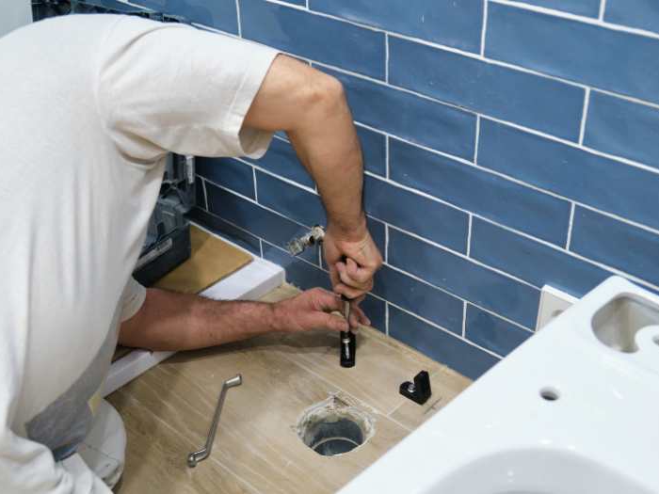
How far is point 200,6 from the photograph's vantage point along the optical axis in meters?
1.43

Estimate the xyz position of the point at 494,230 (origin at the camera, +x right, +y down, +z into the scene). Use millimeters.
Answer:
(233, -24, 1191)

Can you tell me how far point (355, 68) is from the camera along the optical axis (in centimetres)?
123

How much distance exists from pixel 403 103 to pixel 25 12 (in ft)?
2.68

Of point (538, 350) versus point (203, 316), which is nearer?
point (538, 350)

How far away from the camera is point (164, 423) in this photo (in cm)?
135

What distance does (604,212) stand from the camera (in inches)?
41.2

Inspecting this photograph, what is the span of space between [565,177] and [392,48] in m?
0.30

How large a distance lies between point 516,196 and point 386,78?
0.25 meters

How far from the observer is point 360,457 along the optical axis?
49.2 inches

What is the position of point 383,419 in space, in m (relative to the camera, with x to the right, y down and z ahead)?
(0.08, 0.27, 1.32)

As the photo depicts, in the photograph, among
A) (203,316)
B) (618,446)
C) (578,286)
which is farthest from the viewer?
(203,316)

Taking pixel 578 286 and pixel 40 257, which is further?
pixel 578 286

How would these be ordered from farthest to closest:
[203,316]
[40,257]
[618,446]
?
1. [203,316]
2. [40,257]
3. [618,446]

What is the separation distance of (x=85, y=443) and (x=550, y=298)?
0.69m

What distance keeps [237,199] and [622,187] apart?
31.9 inches

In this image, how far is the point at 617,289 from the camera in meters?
0.98

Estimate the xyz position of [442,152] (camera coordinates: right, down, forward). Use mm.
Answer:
(160, -133, 1193)

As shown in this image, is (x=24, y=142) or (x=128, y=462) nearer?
(x=24, y=142)

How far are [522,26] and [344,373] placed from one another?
2.16 ft

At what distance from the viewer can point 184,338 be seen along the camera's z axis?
1420mm

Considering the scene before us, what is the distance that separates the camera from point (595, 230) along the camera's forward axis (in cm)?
107

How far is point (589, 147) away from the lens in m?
1.02
